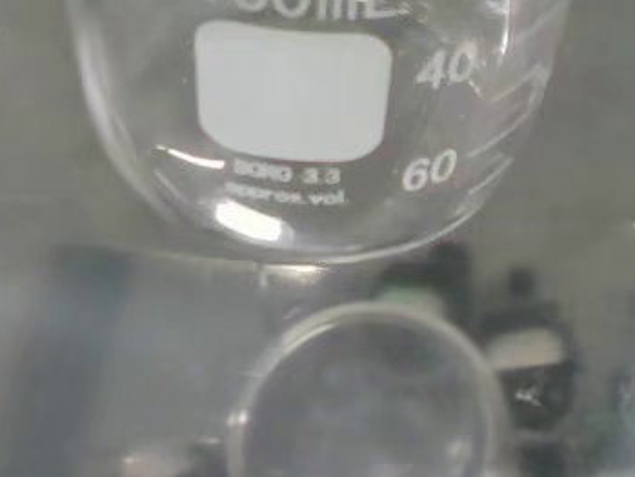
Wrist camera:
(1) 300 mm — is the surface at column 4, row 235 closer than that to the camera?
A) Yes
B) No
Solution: A
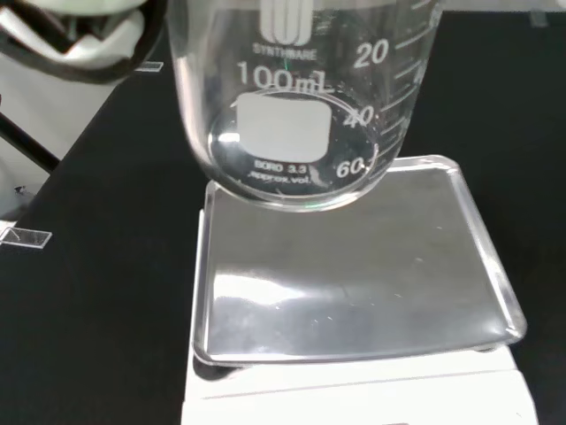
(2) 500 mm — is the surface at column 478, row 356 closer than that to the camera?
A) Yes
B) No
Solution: A
